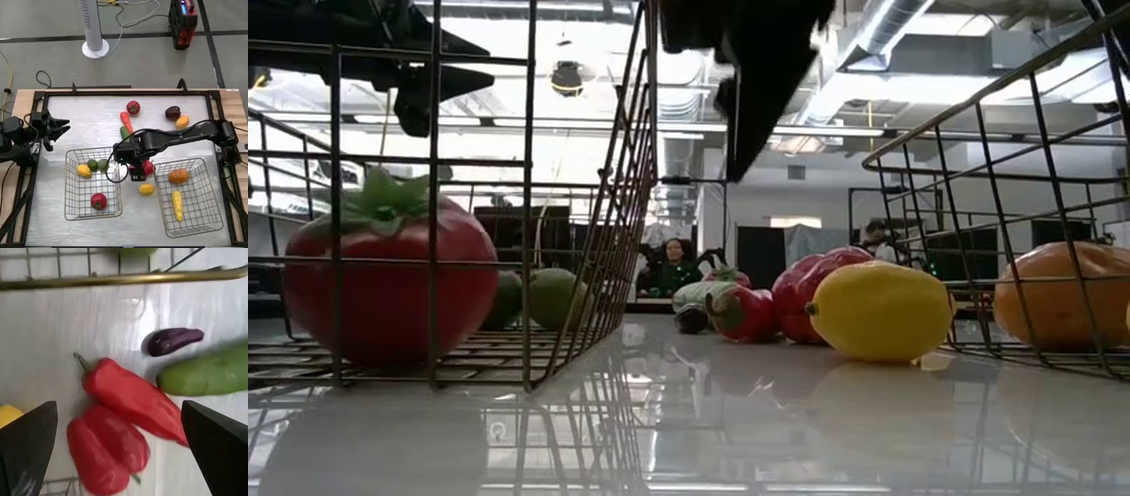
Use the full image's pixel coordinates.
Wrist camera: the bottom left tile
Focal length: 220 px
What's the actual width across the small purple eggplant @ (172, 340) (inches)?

0.8 inches

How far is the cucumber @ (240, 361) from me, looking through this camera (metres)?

0.198 metres

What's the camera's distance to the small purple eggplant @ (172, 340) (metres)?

0.207 metres

